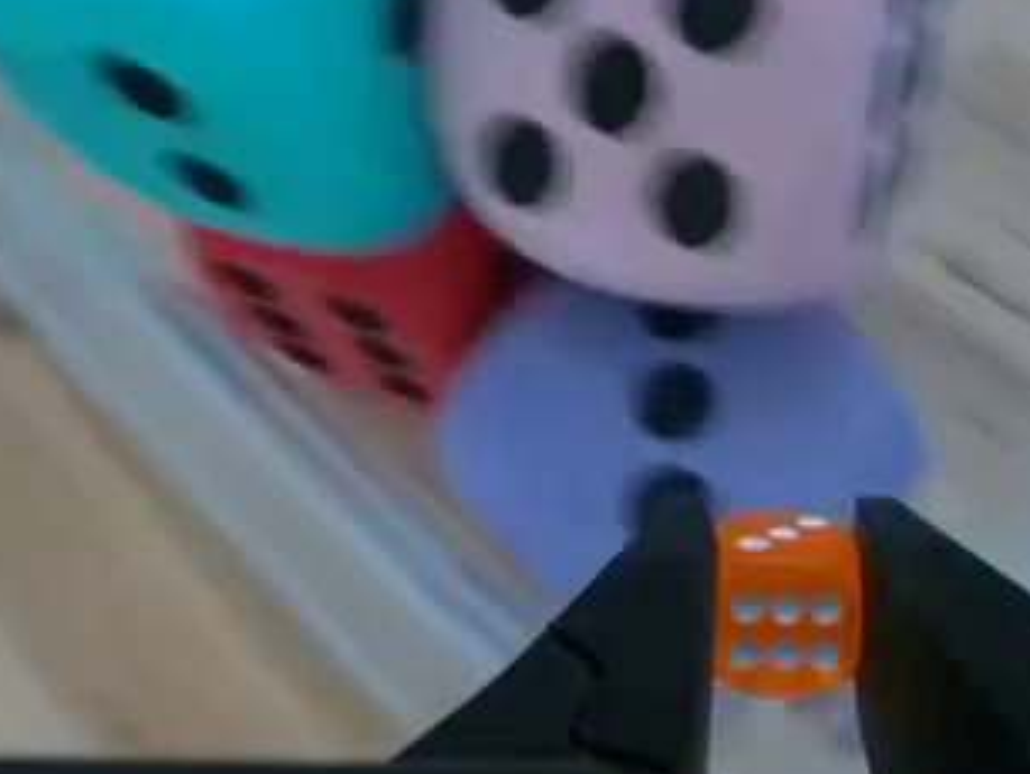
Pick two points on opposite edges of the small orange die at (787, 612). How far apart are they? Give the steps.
Actual size ≈ 1.7 cm
Edge pixels: (787, 513), (787, 698)
Apparent size = 698 - 513 = 185 px
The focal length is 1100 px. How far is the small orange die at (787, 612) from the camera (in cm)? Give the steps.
Depth = focal length · actual size / apparent size = 1100 · 1.7 / 185 = 10.1 cm
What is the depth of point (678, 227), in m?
0.187
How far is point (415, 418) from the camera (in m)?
0.306
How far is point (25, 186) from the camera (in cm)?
35.1
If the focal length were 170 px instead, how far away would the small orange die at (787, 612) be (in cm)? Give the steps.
Depth = focal length · actual size / apparent size = 170 · 1.7 / 185 = 1.6 cm
